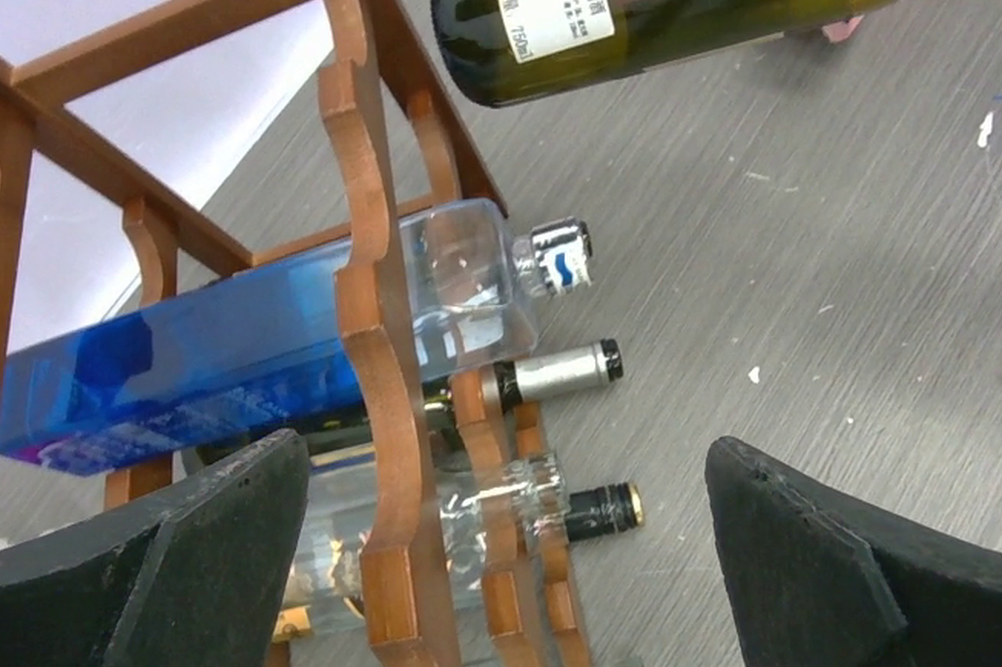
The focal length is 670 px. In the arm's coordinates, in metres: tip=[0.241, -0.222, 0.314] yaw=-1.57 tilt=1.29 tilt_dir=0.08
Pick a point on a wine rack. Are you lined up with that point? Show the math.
Wine rack: at (6, 112)
Where the gripper would land if lowered vertically: (645, 577)
Error right in the image ≈ -0.291 m
Error up in the image ≈ 0.219 m
Image right, in the arm's axes = (cos(yaw), sin(yaw)) = (cos(-1.57), sin(-1.57)) = (0.001, -1.000)
Image up, in the arm's axes = (-sin(yaw), cos(yaw)) = (1.000, 0.001)
Move = error right × image right + error up × image up = -0.291 × (0.001, -1.000) + 0.219 × (1.000, 0.001) = (0.219, 0.291) m
Goal = tip + move = (0.241, -0.222) + (0.219, 0.291) = (0.460, 0.069) m
Distance to move = √(0.219² + 0.291²) = 0.364 m
Lined up (within 0.02 m)? 0.364 ≥ 0.02, so no
